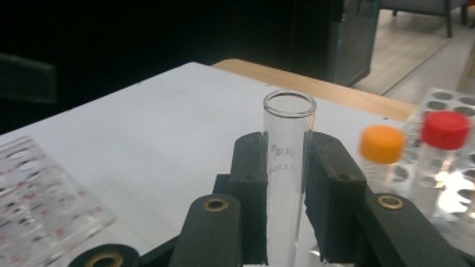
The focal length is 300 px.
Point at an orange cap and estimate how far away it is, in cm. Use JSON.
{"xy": [381, 145], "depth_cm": 14.4}
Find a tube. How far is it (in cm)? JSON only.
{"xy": [286, 185], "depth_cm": 9.2}
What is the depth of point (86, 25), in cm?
79.7
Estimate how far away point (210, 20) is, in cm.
116.1
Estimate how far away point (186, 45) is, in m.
1.106
